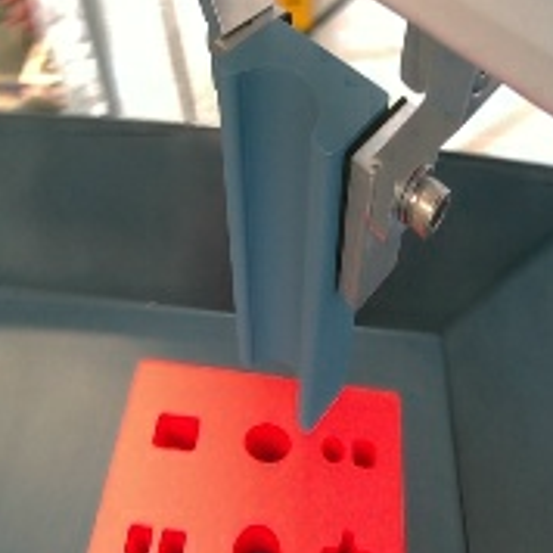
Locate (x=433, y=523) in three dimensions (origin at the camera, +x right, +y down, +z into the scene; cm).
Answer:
(13.5, 16.0, 40.6)

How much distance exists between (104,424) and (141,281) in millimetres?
117

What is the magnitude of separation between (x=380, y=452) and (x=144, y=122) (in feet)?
0.934

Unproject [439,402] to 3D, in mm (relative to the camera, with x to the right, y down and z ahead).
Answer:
(160, 92, 466)

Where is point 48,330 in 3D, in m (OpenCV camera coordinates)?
(-0.237, 0.043, 0.505)

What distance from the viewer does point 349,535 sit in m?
0.355

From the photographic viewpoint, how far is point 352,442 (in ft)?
1.279

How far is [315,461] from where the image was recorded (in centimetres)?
38.1

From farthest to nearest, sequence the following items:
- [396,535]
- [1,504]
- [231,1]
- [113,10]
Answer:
1. [113,10]
2. [1,504]
3. [396,535]
4. [231,1]

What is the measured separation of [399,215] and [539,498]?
0.330 metres

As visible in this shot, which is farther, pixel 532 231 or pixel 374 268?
pixel 532 231

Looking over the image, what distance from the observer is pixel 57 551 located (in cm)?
39.2

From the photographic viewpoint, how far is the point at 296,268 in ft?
0.502

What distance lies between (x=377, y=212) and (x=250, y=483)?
29.1 centimetres

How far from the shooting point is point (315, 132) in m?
0.114

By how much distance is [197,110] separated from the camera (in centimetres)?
52.4

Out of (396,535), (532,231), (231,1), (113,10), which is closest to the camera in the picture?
(231,1)

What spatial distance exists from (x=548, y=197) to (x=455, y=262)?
9.0cm

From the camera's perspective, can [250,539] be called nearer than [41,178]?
Yes

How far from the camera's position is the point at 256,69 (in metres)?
0.125

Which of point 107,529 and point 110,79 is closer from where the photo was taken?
point 107,529

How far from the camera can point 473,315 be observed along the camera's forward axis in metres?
0.482

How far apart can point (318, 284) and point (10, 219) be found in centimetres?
44.2
